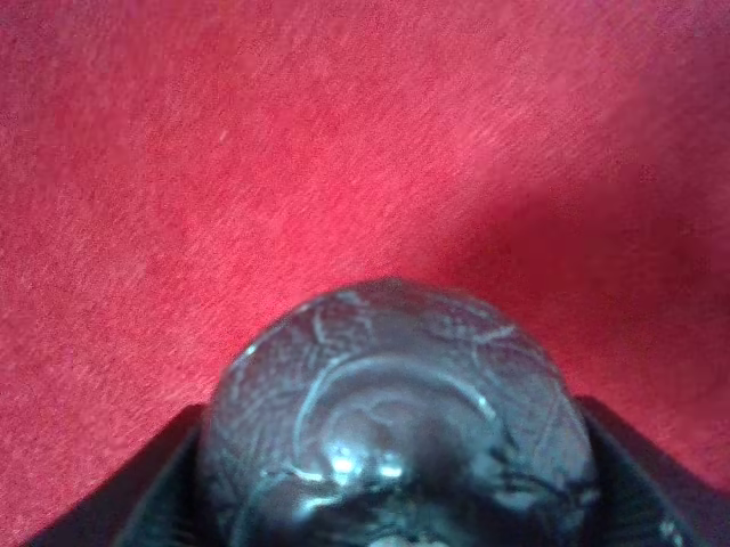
distance from camera to the dark mottled ball at pixel (394, 423), in inches? Round it.
Answer: 3 in
Report the point-to-point distance between the dark mottled ball at pixel (394, 423) and the point at (65, 107). (in inches) Round it.
Answer: 8 in
how far between the point at (697, 407) and the point at (553, 188)
(in inches) Round it.
Answer: 4 in
Is the point at (553, 188) further away from the camera than the point at (355, 433)? Return a boolean.
Answer: True
In this image, which is closer: the point at (99, 427) or the point at (361, 480)?
Answer: The point at (361, 480)
Distance, the point at (154, 32) to the point at (361, 480), in inches? Round it.
Answer: 8 in
